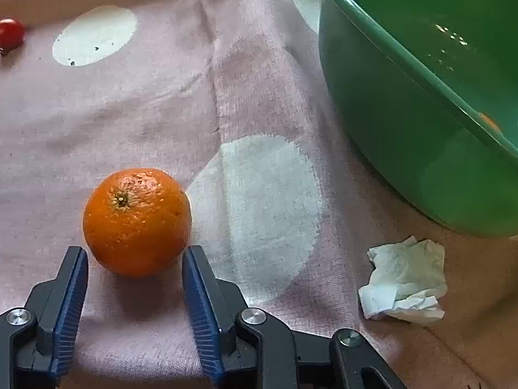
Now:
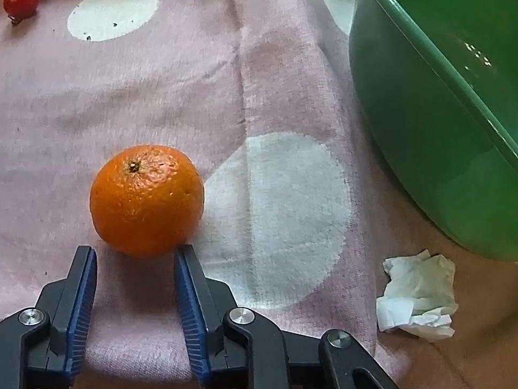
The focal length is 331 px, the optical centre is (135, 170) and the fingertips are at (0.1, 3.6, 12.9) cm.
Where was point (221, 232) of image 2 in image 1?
[204, 236]
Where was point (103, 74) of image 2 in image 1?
[86, 97]
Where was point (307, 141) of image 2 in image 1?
[278, 140]
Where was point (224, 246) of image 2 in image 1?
[207, 249]
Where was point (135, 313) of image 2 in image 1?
[125, 318]
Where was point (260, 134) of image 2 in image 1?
[234, 140]
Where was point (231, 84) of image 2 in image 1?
[206, 95]
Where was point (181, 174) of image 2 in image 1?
[167, 198]
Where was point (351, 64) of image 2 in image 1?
[321, 62]
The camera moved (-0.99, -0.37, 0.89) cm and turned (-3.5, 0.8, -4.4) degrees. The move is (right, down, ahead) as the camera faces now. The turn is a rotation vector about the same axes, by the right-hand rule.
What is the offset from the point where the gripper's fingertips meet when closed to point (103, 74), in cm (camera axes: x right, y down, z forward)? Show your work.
Match in image 1: (86, 97)
Lens distortion: small
With the camera's turn undone = (86, 97) rotated by (3.5, -0.8, 4.4) degrees = (87, 72)
Shift in x = 87 − 103 = -16 px
Pixels from centre = 87 − 135 = -48 px
Depth = (focal length × move right − pixels from centre × move ahead) / shift = (331 × (-0.99) − (-48) × 0.89) / (-16) = (-327.69 − (-42.72)) / (-16) = -284.97 / (-16) = 17.8 cm
Right of the camera ≈ -1.8 cm
Down from the camera ≈ -5.3 cm
From the fingertips = (right, down, depth) − fingertips = (-1.8, -5.3, 17.8) − (0.1, 3.6, 12.9) = (-1.9, -8.9, 4.9) cm
Between the fingers? no
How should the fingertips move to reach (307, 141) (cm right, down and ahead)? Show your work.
Match in image 1: (278, 140)
Lens distortion: too large to triangulate
Depth ≈ 11.6 cm
Right of the camera ≈ 6.7 cm
Down from the camera ≈ -1.1 cm
From the fingertips = (right, down, depth) − fingertips = (6.7, -1.1, 11.6) − (0.1, 3.6, 12.9) = (6.6, -4.7, -1.3) cm
Between the fingers? no
